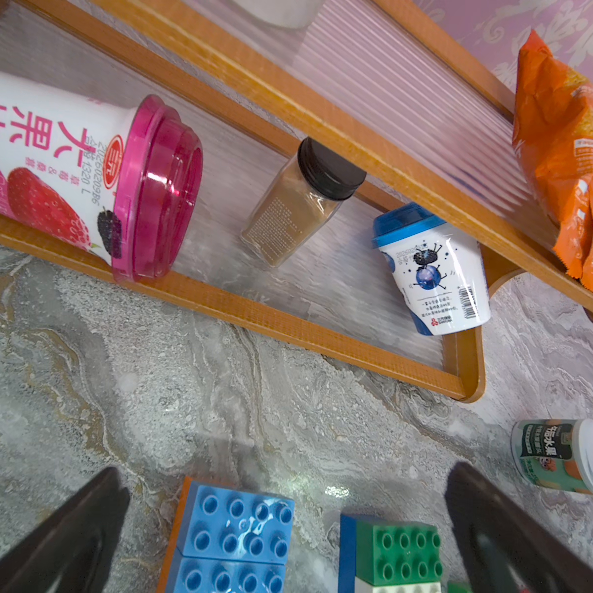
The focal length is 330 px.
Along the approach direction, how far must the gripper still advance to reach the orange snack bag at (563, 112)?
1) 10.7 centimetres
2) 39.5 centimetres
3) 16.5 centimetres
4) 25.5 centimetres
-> 3
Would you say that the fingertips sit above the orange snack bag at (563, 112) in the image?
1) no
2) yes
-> 1
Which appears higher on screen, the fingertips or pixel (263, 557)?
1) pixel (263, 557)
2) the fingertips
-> 2
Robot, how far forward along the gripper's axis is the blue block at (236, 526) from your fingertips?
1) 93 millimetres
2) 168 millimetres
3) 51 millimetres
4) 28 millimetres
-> 3
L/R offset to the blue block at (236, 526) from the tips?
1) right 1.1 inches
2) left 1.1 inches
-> 2
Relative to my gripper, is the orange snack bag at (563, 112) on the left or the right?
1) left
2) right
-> 2
